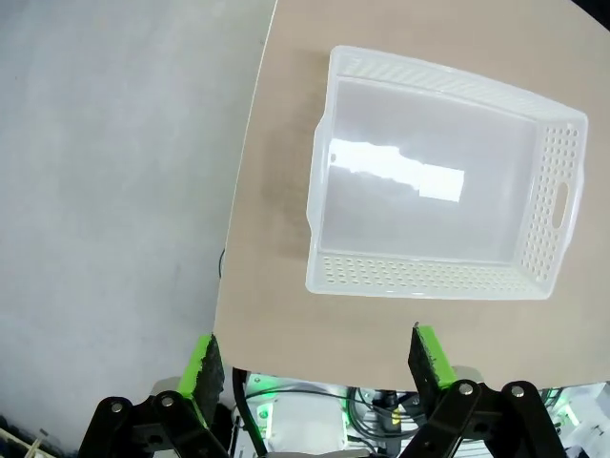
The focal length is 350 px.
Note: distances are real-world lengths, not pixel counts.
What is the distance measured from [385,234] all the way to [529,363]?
343 millimetres

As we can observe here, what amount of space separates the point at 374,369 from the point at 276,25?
0.419m

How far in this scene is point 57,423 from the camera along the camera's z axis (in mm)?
1575

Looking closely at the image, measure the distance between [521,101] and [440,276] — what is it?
20.4 centimetres

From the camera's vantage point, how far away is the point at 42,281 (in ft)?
4.208

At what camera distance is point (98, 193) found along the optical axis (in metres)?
1.185

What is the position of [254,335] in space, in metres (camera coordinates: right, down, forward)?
(-0.060, 0.121, 0.397)

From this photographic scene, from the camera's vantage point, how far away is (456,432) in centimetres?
7.7

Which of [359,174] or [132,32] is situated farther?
[132,32]

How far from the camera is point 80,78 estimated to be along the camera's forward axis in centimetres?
104.6

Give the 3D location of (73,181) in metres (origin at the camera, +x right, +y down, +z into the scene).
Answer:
(-0.927, -0.210, 1.164)

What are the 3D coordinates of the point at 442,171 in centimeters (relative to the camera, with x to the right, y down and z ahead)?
(14.9, -6.8, 34.9)

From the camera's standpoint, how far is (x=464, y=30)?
0.302 m

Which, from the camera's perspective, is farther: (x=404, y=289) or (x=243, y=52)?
(x=243, y=52)

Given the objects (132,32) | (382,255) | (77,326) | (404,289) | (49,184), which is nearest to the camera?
(404,289)

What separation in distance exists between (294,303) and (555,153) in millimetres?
352

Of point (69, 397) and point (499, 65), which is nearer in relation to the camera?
point (499, 65)

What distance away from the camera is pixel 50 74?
3.368ft

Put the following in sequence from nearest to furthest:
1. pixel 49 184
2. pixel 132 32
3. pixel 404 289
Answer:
pixel 404 289 → pixel 132 32 → pixel 49 184

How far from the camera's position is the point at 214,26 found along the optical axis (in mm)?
1028

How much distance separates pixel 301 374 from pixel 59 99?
137.3 cm

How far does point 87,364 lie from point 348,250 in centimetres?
168.7

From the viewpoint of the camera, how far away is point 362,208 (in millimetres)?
357
